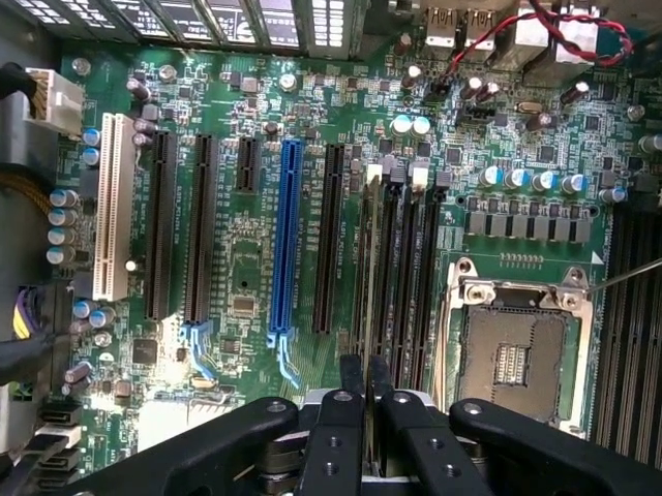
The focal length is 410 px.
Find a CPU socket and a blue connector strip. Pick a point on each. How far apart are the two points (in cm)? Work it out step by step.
CPU socket: pixel (514, 357), depth ≈ 20.2 cm
Blue connector strip: pixel (288, 238), depth ≈ 19.0 cm
Difference across the image ≈ 12.6 cm
Depth difference = 20.2 - 19.0 = 1.2 cm
Distance = √(difference across the image² + depth difference²) = √(12.6² + 1.2²) = 12.7 cm
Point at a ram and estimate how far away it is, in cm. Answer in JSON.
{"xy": [369, 258], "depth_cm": 19.5}
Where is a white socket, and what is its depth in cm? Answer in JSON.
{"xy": [112, 207], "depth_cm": 18.3}
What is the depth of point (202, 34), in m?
0.185
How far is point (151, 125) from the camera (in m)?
0.190
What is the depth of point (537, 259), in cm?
20.0
